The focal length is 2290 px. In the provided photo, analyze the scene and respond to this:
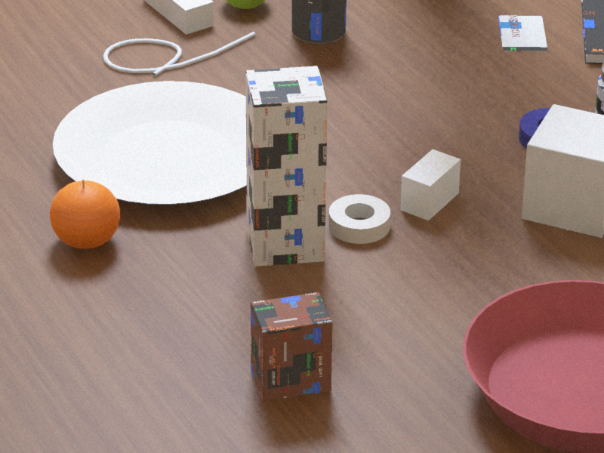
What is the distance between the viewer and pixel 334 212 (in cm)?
244.6

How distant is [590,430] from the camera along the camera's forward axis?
2174mm

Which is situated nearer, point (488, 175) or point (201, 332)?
point (201, 332)

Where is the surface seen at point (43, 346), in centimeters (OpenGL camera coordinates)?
(-25.7, -11.9, -228.2)

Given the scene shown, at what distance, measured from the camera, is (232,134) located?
8.512 ft

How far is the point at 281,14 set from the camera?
283.6 centimetres

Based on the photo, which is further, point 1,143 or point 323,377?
point 1,143

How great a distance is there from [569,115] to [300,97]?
33.5 cm

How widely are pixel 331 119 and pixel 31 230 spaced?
39.4cm

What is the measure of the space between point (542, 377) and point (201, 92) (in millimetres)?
614

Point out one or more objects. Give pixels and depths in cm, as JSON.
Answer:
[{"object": "card", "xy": [522, 33], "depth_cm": 280.0}, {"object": "plate", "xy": [158, 142], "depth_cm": 258.5}]

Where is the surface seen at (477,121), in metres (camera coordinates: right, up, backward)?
(0.201, 0.120, -2.634)

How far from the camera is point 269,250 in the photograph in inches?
93.93

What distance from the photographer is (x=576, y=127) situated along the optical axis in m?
2.444

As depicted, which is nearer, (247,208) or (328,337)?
(328,337)

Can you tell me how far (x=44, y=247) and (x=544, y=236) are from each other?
53.1 centimetres

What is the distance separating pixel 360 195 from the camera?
247.3cm

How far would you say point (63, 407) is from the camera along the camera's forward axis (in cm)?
220.3
